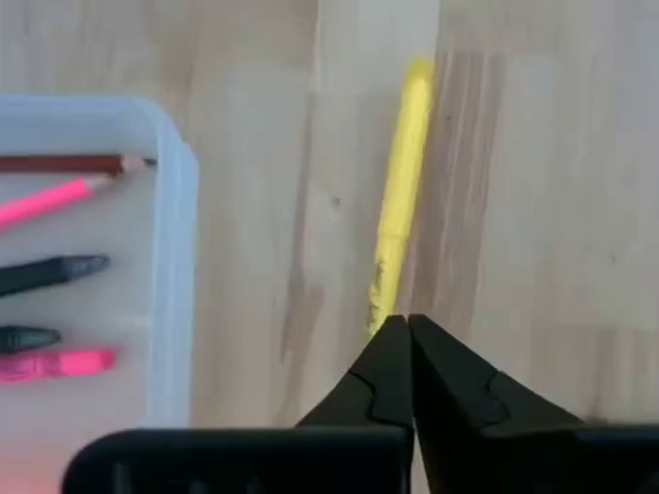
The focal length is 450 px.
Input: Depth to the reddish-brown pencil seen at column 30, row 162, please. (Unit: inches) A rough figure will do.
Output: 7 in
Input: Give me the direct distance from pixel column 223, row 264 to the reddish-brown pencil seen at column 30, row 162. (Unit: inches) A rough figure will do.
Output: 3 in
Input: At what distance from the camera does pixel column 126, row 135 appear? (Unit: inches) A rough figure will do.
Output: 6 in
